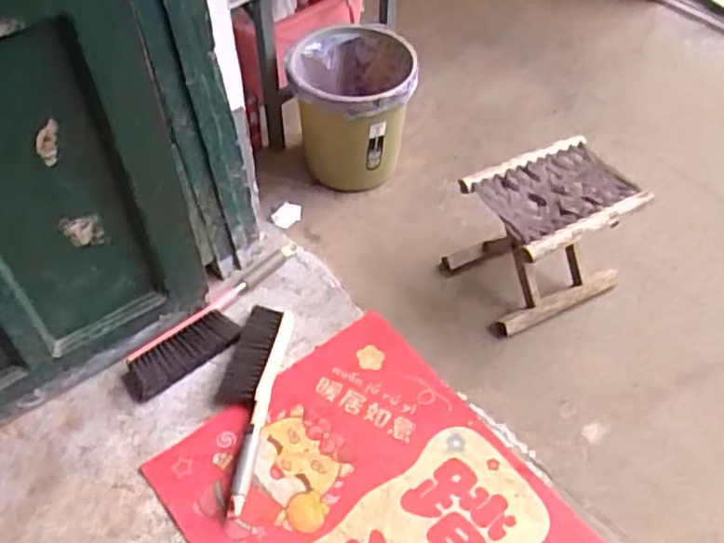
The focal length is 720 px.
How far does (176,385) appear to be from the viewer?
50.52 inches

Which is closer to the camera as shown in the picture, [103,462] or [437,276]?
[103,462]

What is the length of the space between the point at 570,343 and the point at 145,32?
895 mm

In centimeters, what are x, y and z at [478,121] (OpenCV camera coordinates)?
(28.3, -36.4, 173.7)

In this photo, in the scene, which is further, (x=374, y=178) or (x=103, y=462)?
(x=374, y=178)

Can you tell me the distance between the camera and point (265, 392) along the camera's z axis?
49.70 inches

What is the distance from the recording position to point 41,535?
3.663 feet

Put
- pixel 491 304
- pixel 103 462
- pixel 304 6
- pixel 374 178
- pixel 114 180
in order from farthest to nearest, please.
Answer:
pixel 304 6
pixel 374 178
pixel 491 304
pixel 103 462
pixel 114 180

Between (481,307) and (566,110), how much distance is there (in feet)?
2.007

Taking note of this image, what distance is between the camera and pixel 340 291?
1.417m

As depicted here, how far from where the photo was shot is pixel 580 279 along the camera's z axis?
4.578ft

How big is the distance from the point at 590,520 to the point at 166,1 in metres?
1.003

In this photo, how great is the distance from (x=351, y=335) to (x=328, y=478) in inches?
10.82

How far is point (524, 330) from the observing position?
1339 mm

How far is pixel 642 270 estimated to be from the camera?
1423 mm

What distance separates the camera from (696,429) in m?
1.231

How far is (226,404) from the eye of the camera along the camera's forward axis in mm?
1258

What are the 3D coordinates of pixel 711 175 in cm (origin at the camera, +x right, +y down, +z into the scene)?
(77.0, -21.2, 157.9)

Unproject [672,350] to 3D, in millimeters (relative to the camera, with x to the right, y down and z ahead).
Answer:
(576, 146, 1331)

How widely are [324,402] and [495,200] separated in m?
0.467

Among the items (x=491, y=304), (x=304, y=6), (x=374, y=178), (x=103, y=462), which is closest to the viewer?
(x=103, y=462)

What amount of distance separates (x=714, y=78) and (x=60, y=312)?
161.3 cm
